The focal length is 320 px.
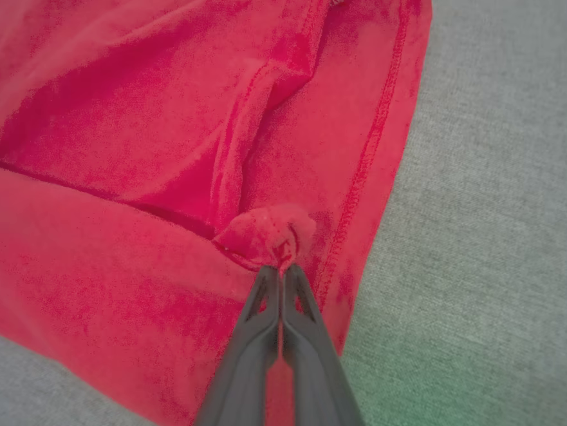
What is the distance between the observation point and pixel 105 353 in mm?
125

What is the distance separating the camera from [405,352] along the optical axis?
119mm

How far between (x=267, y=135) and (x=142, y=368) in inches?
4.52

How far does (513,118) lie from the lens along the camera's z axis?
0.15m

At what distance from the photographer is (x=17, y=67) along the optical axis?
0.19 meters

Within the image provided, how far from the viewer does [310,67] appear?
165mm

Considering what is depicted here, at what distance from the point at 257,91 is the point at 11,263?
0.14m

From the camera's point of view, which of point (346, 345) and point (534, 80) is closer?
point (346, 345)

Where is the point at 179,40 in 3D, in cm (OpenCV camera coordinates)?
(-5.7, -9.4, 17.2)

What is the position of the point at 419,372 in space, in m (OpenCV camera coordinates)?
(0.050, 0.059, 0.117)

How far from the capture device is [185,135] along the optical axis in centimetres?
15.6

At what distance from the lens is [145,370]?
0.392ft

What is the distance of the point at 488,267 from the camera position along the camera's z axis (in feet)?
0.42

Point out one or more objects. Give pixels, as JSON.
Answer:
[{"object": "red hem", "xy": [271, 232]}]

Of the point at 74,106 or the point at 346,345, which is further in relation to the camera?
the point at 74,106

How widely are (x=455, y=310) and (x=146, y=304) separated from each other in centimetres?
12.2

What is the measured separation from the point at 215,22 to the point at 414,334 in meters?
0.18
